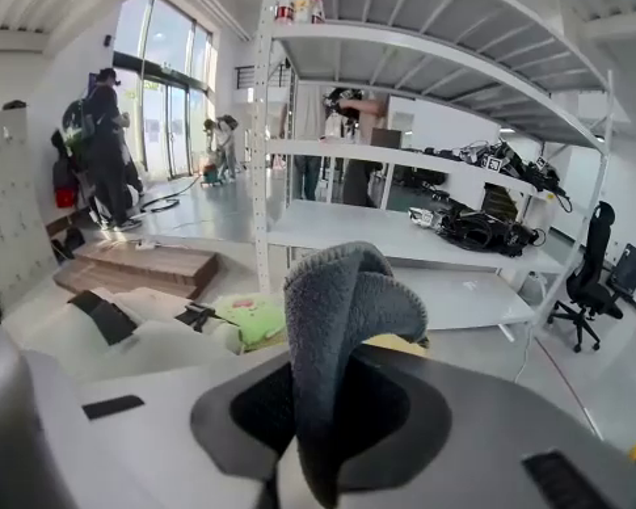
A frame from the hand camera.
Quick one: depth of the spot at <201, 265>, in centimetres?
140.3 centimetres
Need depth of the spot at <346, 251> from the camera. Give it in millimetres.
84 millimetres
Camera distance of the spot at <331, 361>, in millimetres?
77 millimetres
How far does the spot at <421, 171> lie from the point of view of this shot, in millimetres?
4203 millimetres
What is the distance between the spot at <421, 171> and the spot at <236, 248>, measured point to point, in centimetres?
455.7 centimetres
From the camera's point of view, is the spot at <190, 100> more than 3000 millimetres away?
yes
